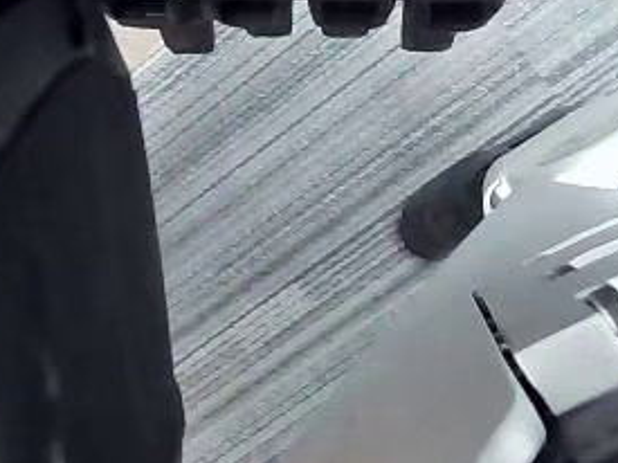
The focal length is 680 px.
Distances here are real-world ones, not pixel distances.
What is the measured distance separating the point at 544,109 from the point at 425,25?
50.1 centimetres

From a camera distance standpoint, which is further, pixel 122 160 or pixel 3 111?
pixel 122 160

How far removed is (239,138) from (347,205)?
0.392 ft

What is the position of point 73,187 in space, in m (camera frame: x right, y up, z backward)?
(-0.022, 0.004, -0.061)

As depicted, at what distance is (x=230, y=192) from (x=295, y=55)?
142mm

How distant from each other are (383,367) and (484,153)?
0.49 meters

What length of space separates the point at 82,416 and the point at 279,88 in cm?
57.1

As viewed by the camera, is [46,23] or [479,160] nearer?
[46,23]

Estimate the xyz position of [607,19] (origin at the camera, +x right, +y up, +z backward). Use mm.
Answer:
(245, 174, -552)

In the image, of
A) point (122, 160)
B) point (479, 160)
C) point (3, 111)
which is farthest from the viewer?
point (479, 160)

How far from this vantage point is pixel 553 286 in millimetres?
122

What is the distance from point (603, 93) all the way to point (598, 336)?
51.1cm

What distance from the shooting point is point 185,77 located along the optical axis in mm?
635

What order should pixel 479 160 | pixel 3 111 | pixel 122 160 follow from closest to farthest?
pixel 3 111 → pixel 122 160 → pixel 479 160

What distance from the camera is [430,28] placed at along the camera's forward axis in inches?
4.20

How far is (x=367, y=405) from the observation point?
11.1 centimetres

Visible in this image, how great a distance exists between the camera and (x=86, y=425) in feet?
0.21

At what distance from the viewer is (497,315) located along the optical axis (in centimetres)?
12.0

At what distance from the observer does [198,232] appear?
25.27 inches

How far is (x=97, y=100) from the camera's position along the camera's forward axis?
0.214 feet

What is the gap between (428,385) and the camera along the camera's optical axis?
108 mm

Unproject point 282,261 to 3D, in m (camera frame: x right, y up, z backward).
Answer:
(-0.024, -0.028, -0.626)

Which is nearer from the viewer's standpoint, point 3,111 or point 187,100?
point 3,111
